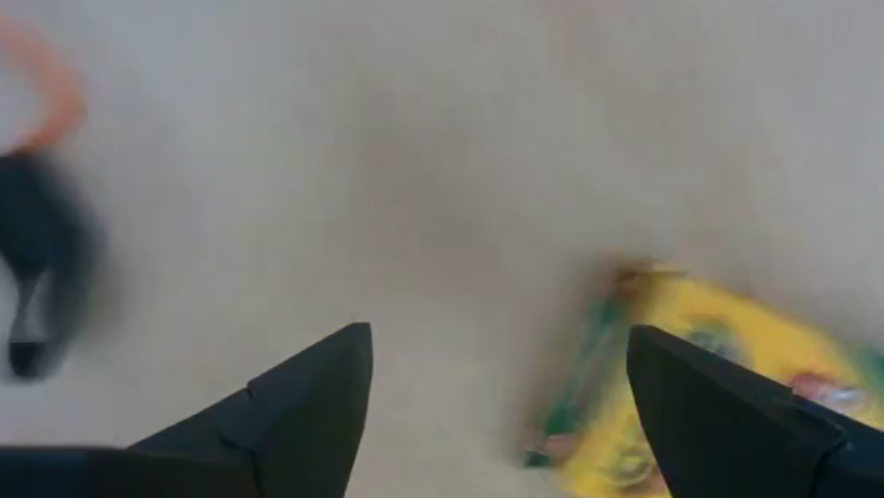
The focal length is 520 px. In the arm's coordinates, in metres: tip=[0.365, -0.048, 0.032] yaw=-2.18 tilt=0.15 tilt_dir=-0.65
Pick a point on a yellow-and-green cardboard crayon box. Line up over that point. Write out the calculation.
Yellow-and-green cardboard crayon box: pixel (839, 375)
Where the gripper would land: (486, 298)
Gap right in the picture ≈ 0.102 m
Gap up in the picture ≈ -0.022 m
Picture right, in the arm's axes = (cos(yaw), sin(yaw)) = (cos(-2.18), sin(-2.18)) = (-0.572, -0.820)
Picture up, in the arm's axes = (-sin(yaw), cos(yaw)) = (0.820, -0.572)
Move = gap right * picture right + gap up * picture up = 0.102 * (-0.572, -0.820) + (-0.022) * (0.820, -0.572) = (-0.076, -0.071) m
New position = tip + move = (0.365, -0.048) + (-0.076, -0.071) = (0.289, -0.119) m
Distance to move = sqrt((-0.076)^2 + (-0.071)^2) = 0.104 m
Already lined up (within 0.02 m)? 0.104 >= 0.02, so no
